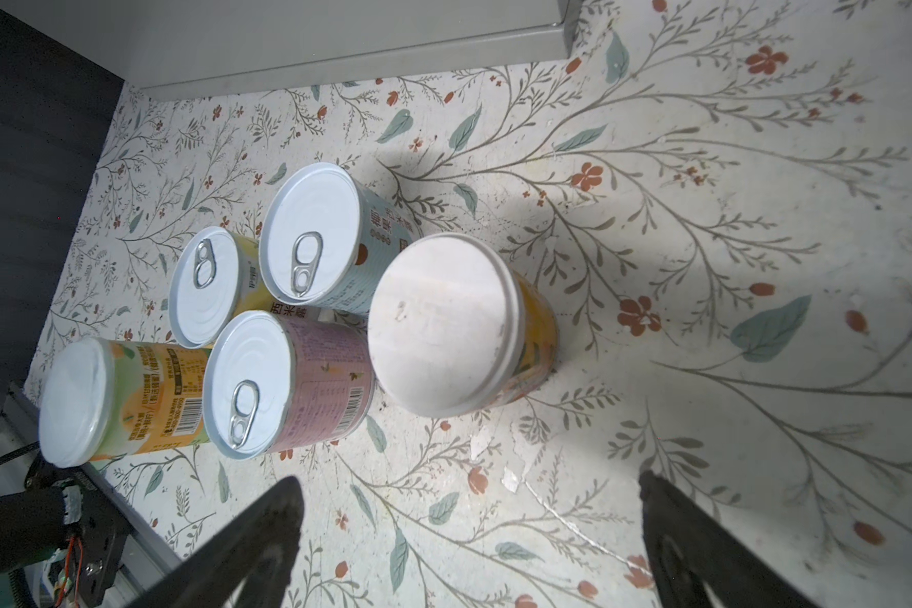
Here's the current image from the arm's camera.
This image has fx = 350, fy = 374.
What vertical correction in the tool frame aligns the tool tip with the white-lidded can at (336,234)?
(a) up: 3.5 centimeters (b) down: 3.5 centimeters
a
Which way should you move, and how far in each direction, so you point directly at the white plastic lid at (446,313)?
(a) left: 0.9 centimeters, up: 2.7 centimeters (b) left: 0.9 centimeters, down: 2.7 centimeters
a
Compute the distance along the gripper's forward axis from the finger tips to the pink-labelled can at (289,370).
(a) 3.8 centimeters (b) 8.0 centimeters (c) 35.4 centimeters (d) 16.8 centimeters
b
right shift needed to reach the white-lidded can at (336,234)?
(a) Yes (b) No
b
